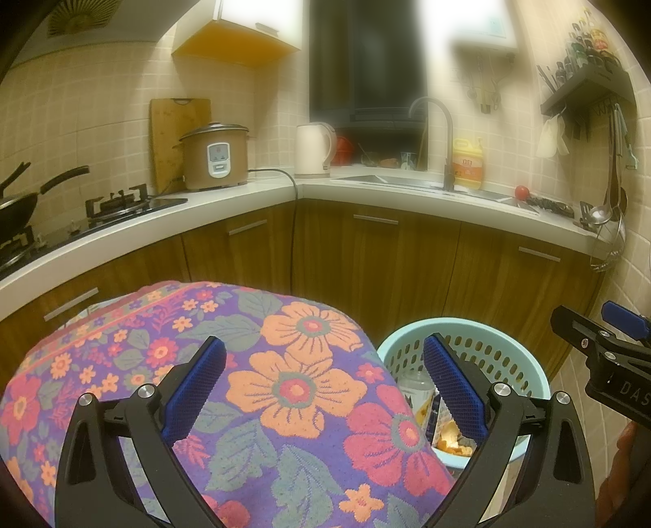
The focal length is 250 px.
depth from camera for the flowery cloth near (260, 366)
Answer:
About 233mm.
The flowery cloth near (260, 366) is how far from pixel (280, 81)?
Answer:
About 1354mm.
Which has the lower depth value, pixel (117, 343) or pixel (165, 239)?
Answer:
Pixel (117, 343).
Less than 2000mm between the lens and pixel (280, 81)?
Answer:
Yes.
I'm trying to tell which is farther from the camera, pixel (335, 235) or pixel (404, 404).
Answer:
Pixel (335, 235).
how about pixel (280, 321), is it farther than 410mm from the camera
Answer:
No.
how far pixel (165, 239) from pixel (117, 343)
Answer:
About 280mm.
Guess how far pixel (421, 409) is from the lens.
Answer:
About 320mm.
